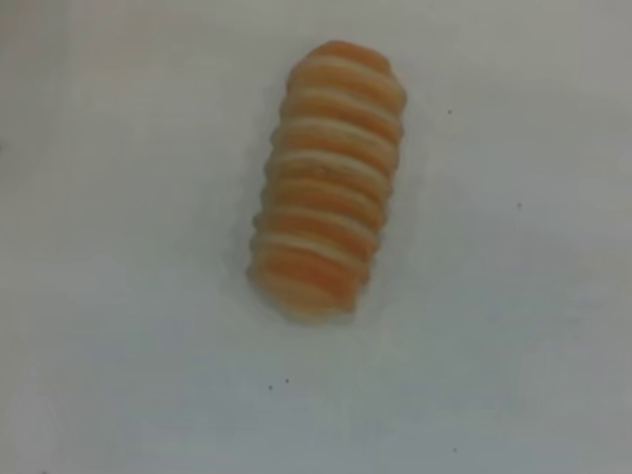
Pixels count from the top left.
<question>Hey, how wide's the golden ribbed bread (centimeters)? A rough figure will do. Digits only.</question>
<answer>6</answer>
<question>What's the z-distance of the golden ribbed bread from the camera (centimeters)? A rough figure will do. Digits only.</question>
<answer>41</answer>
